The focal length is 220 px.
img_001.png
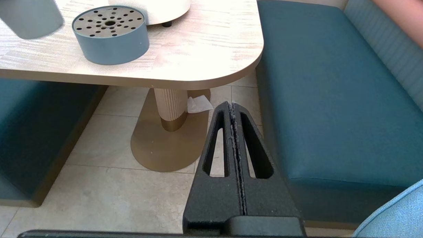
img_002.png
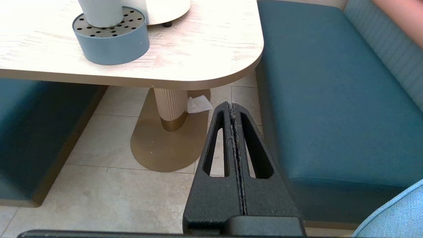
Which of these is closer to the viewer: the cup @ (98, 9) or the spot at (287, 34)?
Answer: cup @ (98, 9)
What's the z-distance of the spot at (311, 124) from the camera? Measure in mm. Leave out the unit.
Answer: 672
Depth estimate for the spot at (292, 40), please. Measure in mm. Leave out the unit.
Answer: 1010
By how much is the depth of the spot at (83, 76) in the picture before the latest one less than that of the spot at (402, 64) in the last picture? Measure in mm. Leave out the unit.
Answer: 556
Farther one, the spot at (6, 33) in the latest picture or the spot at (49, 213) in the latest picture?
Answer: spot at (49, 213) in the latest picture
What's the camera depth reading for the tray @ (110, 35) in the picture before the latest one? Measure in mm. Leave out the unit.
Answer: 346
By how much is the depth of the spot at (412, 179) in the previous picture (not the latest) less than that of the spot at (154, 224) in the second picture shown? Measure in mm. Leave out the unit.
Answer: 300
